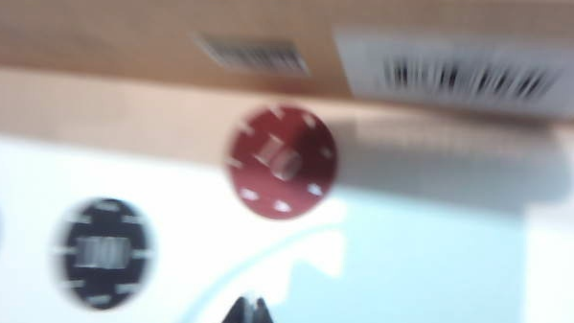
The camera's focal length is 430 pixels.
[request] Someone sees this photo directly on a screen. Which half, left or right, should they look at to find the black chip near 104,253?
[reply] left
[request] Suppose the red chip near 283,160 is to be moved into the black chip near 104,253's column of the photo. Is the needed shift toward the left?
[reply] yes
